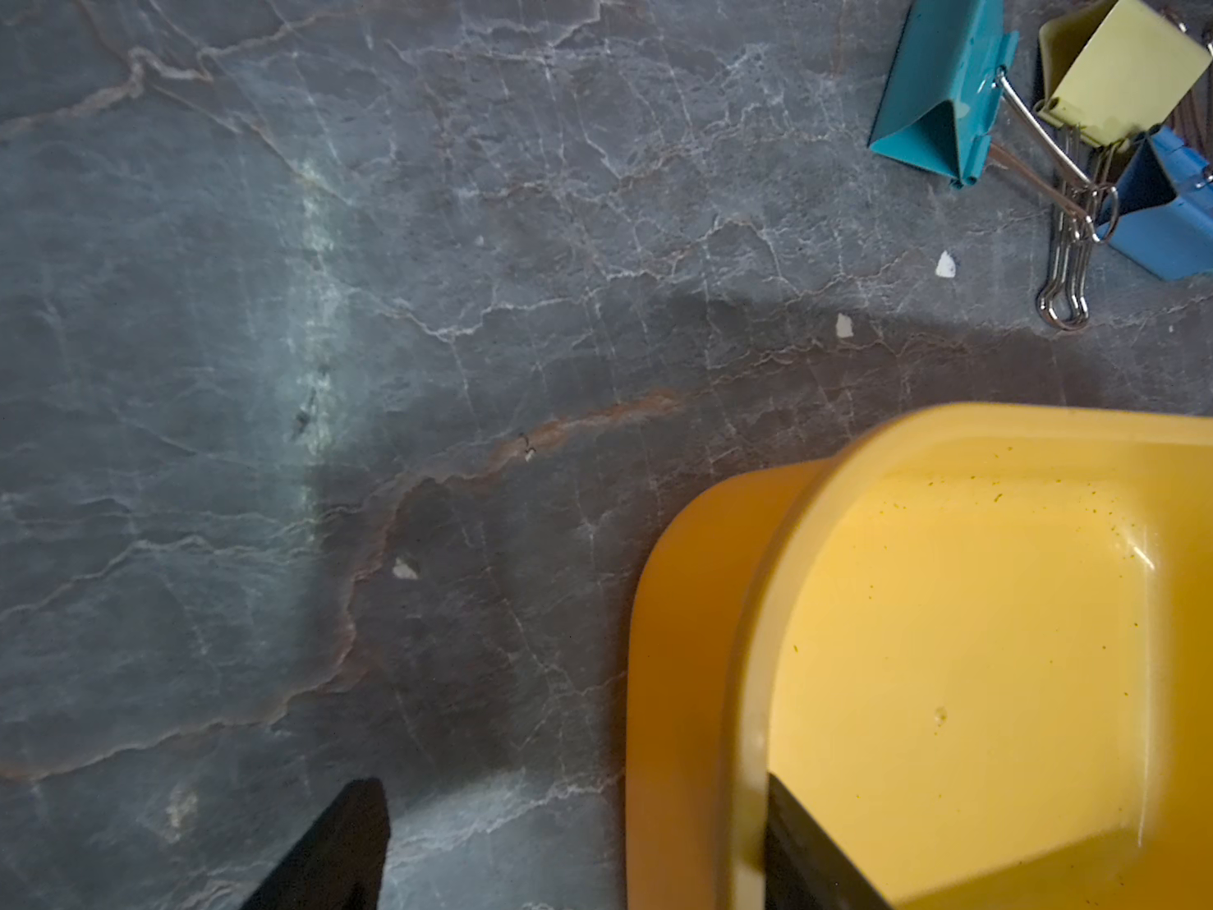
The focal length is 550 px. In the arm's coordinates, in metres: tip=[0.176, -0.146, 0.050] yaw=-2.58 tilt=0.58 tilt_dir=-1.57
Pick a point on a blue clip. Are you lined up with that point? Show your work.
Blue clip: at (957, 49)
Going straight down, the gripper lands at: (504, 710)
Offset right in the picture ≈ 0.126 m
Offset up in the picture ≈ 0.168 m
Picture right, in the arm's axes = (cos(yaw), sin(yaw)) = (cos(-2.58), sin(-2.58)) = (-0.846, -0.533)
Picture up, in the arm's axes = (-sin(yaw), cos(yaw)) = (0.533, -0.846)
Move = offset right * picture right + offset up * picture up = 0.126 * (-0.846, -0.533) + 0.168 * (0.533, -0.846) = (-0.017, -0.209) m
Goal = tip + move = (0.176, -0.146) + (-0.017, -0.209) = (0.159, -0.355) m
Length of the move = sqrt((-0.017)^2 + (-0.209)^2) = 0.210 m
Lined up (within 0.02 m)? 0.210 >= 0.02, so no
